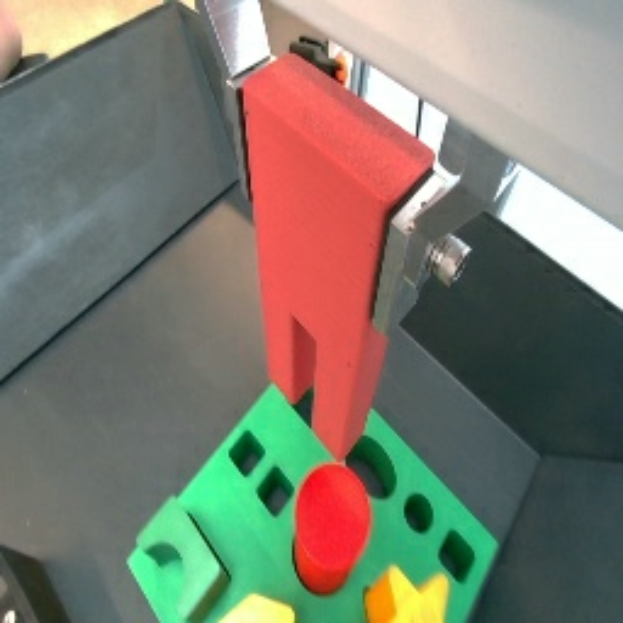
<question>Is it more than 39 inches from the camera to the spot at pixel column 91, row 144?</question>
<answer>no</answer>
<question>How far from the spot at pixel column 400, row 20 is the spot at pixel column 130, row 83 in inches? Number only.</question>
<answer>21.3</answer>
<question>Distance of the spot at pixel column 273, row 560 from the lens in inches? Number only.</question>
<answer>12.7</answer>
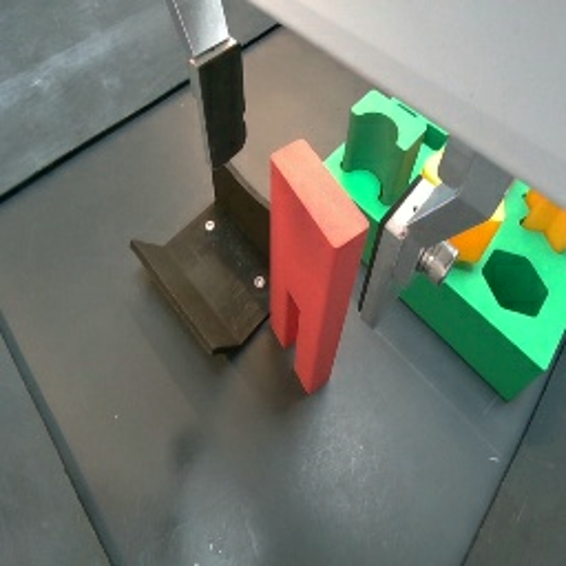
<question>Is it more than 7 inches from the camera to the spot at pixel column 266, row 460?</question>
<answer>yes</answer>
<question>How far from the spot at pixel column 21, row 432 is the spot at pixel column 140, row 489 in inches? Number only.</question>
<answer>3.7</answer>
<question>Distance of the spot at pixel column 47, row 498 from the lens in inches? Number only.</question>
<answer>9.3</answer>
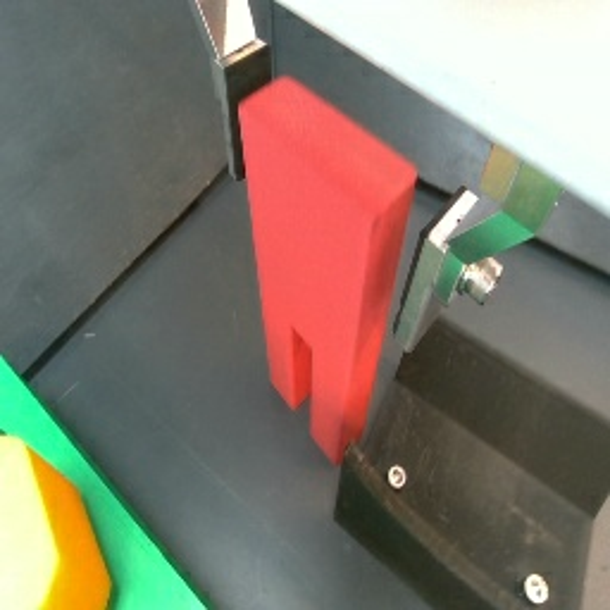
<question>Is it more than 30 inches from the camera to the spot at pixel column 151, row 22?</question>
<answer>no</answer>
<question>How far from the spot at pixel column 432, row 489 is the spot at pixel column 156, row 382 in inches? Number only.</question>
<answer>7.2</answer>
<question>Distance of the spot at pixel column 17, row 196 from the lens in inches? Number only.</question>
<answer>9.9</answer>
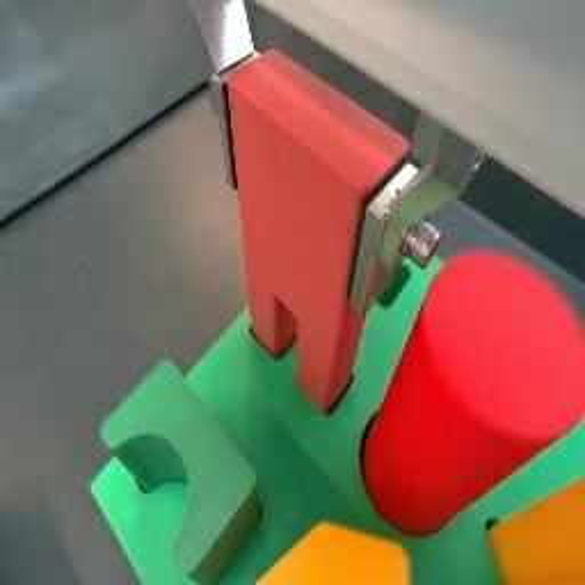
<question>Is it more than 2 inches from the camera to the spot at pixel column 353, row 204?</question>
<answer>yes</answer>
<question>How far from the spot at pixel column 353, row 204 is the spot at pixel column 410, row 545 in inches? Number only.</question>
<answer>5.3</answer>
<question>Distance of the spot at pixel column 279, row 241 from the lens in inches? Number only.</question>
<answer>5.9</answer>
